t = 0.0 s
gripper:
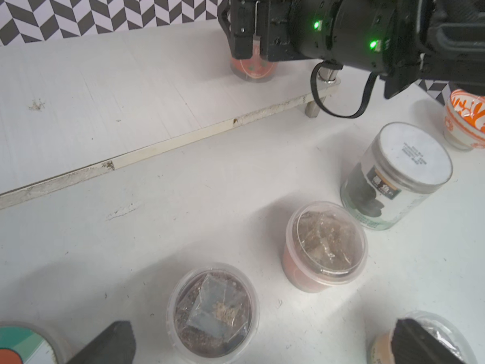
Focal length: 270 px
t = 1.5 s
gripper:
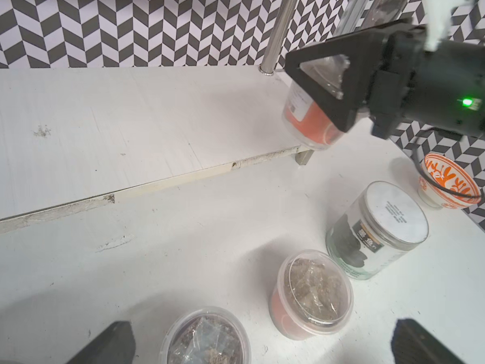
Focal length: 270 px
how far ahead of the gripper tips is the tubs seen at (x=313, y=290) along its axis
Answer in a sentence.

The approach-axis offset between the TCP and the tubs seen at (x=313, y=290) is 12.9 centimeters.

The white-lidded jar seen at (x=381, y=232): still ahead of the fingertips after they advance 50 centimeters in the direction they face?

No.

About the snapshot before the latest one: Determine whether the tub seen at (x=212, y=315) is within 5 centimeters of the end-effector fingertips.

No.

